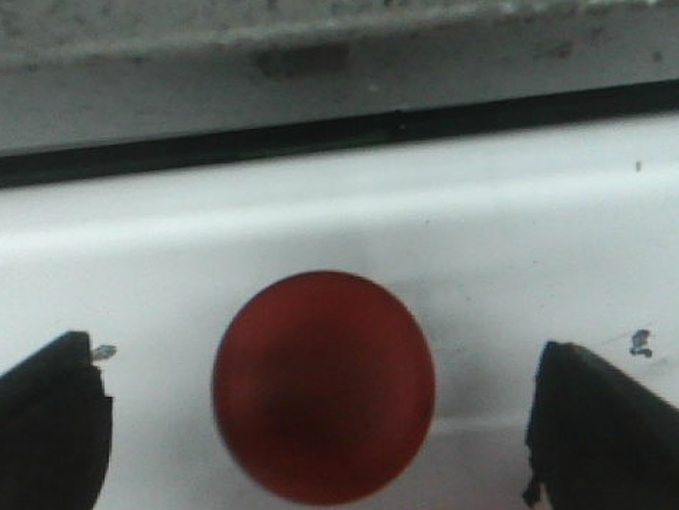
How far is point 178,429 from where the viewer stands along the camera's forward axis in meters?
0.192

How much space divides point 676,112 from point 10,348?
0.203 m

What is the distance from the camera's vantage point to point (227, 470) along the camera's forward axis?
189mm

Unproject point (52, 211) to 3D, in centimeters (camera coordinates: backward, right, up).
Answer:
(-20.3, -8.3, 1.3)

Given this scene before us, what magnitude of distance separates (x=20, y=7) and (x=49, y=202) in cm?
10.1

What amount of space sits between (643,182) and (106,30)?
0.158m

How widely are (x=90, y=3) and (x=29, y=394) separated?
0.063 m

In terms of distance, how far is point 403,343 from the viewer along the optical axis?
4.80 inches

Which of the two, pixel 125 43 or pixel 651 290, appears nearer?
pixel 125 43

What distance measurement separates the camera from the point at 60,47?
111mm

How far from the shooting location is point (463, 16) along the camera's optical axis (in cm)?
11.4

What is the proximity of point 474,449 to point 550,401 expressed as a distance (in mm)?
87

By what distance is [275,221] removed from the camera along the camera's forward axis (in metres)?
0.203

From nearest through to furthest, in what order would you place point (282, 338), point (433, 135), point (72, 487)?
point (72, 487), point (282, 338), point (433, 135)

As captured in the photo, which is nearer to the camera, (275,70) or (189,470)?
(275,70)

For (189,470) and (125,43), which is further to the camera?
(189,470)

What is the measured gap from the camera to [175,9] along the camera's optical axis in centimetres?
11.1

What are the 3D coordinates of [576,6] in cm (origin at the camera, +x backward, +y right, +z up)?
(-11.3, 3.8, 4.0)

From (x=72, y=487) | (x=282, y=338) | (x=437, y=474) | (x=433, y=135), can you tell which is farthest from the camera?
(x=433, y=135)

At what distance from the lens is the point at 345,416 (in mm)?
119

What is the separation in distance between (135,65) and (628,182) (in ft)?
0.488

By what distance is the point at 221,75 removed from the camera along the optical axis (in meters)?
0.124

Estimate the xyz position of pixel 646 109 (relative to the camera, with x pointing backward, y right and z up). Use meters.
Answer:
(-0.209, 0.091, 0.043)
